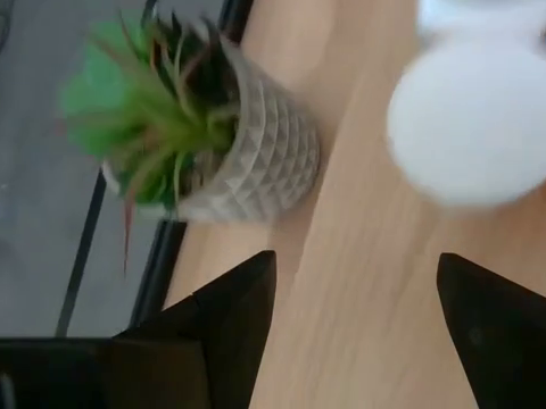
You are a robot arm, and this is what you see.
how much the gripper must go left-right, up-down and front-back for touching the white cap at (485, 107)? About 3.0 centimetres right, 4.8 centimetres up and 0.3 centimetres back.
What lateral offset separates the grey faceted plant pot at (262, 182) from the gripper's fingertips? My estimate is 5.5 centimetres left.
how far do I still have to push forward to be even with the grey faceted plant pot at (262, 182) Roughly 15.1 centimetres ahead of the tips.
